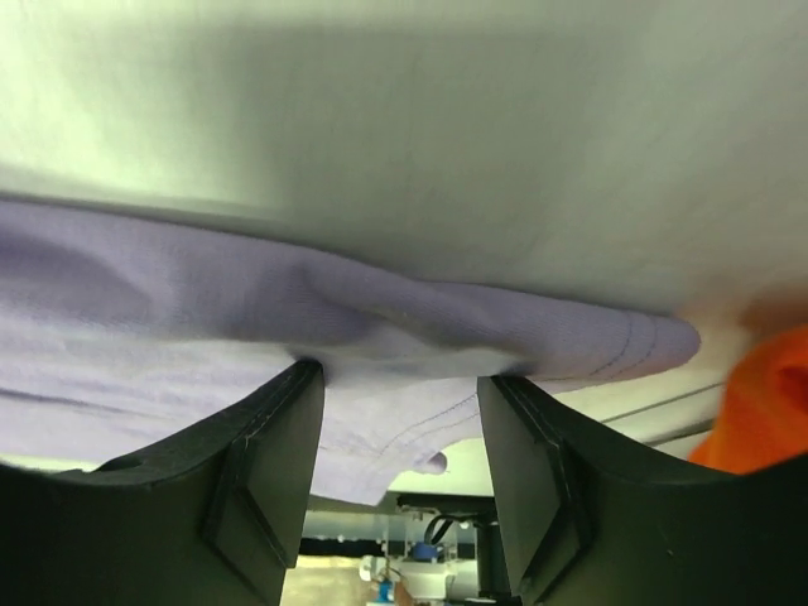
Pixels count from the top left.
Horizontally, the gripper falls on this side of the orange cloth seen at (x=761, y=426) in the photo: left
Best lateral move for the gripper to clear the lavender cloth seen at (x=142, y=325): right.
The way the orange cloth seen at (x=761, y=426) must go, vertically in the frame, to land at the lavender cloth seen at (x=142, y=325) is up.
